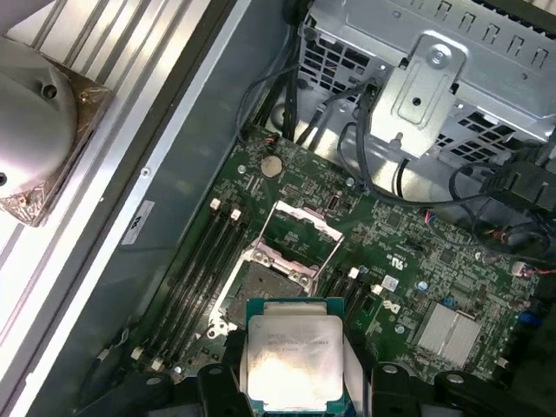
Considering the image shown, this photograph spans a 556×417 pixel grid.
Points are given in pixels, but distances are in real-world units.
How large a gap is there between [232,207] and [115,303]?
0.125 meters

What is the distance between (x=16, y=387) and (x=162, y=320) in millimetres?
149

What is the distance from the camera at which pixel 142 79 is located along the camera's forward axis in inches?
13.93

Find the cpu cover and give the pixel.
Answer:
(304, 216)

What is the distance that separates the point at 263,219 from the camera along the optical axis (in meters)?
0.318

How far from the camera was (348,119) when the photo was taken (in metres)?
0.338

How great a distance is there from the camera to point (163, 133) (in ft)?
0.569

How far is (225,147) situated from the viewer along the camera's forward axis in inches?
12.07

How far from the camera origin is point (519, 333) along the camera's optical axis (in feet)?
0.994

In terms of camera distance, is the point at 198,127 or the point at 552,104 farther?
the point at 552,104

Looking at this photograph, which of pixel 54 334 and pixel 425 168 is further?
pixel 425 168

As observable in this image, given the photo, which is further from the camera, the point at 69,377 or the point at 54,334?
the point at 69,377

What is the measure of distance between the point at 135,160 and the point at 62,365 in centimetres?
14.0

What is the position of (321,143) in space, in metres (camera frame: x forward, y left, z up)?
(0.336, -0.044, 0.067)

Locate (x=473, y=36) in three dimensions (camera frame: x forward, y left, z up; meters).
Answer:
(0.242, -0.141, 0.125)

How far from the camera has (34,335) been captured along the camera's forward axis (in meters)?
0.166

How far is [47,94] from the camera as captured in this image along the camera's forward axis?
323 mm

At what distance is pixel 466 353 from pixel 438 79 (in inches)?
9.05
